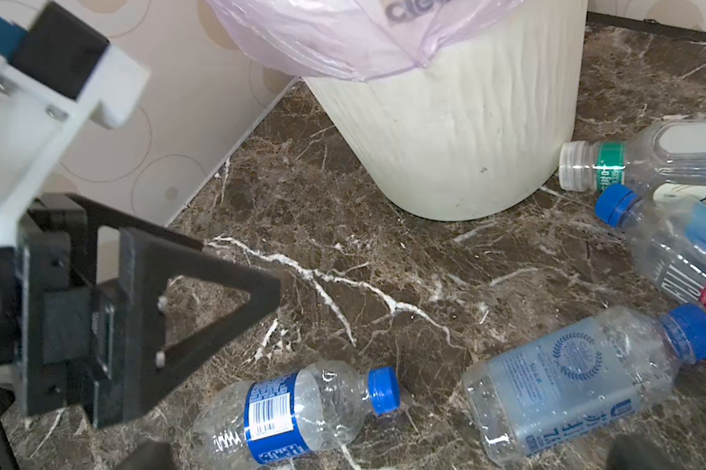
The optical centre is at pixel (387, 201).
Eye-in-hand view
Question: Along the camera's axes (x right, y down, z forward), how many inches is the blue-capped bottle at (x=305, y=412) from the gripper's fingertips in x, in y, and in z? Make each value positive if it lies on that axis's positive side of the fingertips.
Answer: (-2.4, 3.6, 9.1)

